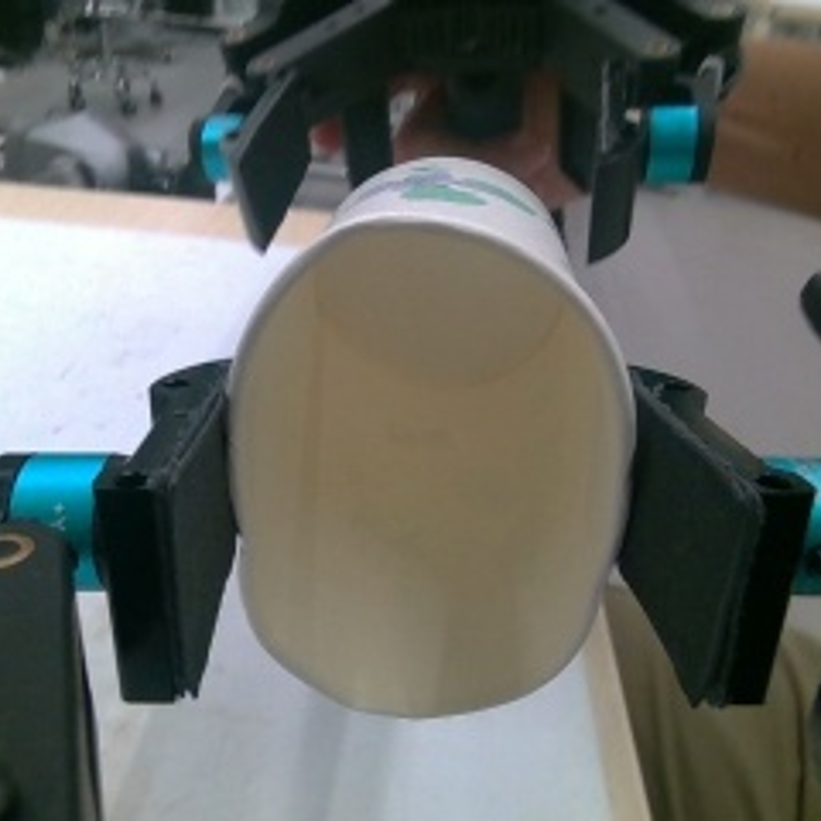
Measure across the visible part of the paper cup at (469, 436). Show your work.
Physical size ≈ 5.1 cm
Opposite edges: (230, 436), (631, 436)
Size in pixels = 631 − 230 = 401 px
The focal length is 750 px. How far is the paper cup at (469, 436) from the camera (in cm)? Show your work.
Distance = focal length × physical size / size in pixels = 750 × 5.1 / 401 = 9.5 cm
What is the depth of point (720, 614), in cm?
7.8
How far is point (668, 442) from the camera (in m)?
0.089
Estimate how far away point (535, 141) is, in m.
0.219
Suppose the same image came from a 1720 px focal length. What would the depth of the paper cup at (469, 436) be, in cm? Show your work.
Distance = focal length × physical size / size in pixels = 1720 × 5.1 / 401 = 21.9 cm
